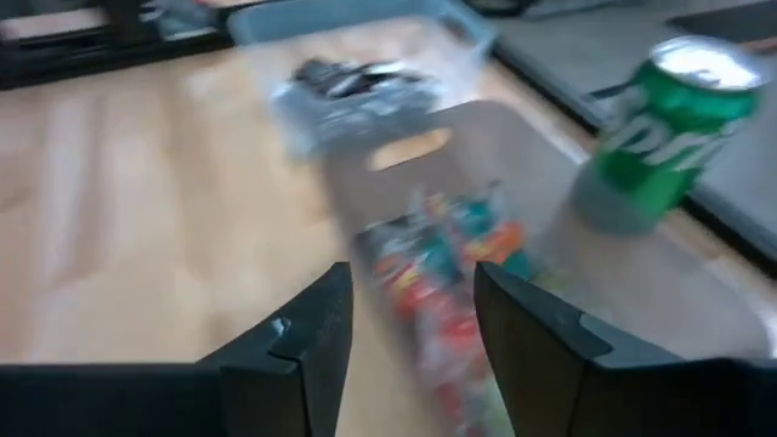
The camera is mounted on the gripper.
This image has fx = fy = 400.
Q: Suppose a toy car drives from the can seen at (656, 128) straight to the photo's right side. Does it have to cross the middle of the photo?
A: No.
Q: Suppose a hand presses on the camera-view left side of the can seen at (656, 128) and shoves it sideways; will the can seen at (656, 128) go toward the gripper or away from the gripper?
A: Away from the gripper.
